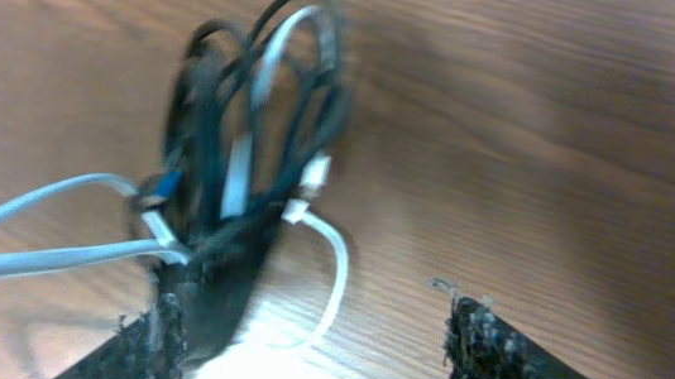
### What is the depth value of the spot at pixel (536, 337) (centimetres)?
Estimated at 23.9 cm.

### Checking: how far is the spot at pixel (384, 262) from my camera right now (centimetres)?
Depth: 25.3 cm.

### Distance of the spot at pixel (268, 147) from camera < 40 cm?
Yes

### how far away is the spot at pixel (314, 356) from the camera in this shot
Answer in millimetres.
Close to 245 mm.

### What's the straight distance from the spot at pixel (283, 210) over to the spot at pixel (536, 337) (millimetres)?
Around 165 mm, point to point.

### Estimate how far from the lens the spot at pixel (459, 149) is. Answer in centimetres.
About 26.3 cm.

